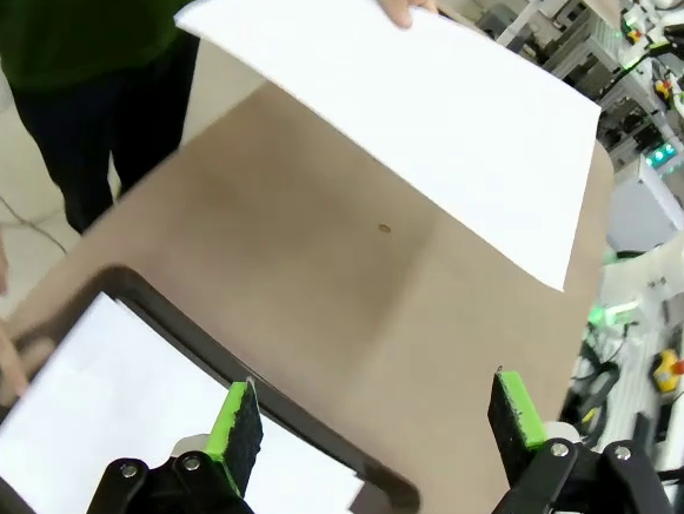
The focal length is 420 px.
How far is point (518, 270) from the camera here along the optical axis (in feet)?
1.878

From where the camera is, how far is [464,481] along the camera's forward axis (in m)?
0.428

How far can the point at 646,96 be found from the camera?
61.42 inches

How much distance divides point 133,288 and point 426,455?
0.348m

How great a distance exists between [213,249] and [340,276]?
140 mm

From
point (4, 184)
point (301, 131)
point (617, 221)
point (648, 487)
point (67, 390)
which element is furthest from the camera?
point (617, 221)

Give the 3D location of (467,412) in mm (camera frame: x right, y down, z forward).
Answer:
(148, 182, 463)

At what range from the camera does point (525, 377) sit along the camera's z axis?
20.17 inches

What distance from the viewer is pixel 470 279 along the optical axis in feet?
1.746

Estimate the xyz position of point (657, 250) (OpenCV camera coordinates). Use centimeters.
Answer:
(65.5, -1.7, 71.4)

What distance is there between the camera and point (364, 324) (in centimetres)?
45.4

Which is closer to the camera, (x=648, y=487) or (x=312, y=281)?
(x=648, y=487)

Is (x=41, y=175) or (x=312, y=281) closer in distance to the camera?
(x=312, y=281)

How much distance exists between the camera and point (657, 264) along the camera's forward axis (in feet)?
2.307

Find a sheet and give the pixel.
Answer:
(412, 94)

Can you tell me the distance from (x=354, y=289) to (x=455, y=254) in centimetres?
15.6

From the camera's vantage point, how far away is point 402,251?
50.6 centimetres

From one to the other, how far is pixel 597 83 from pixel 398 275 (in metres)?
2.122
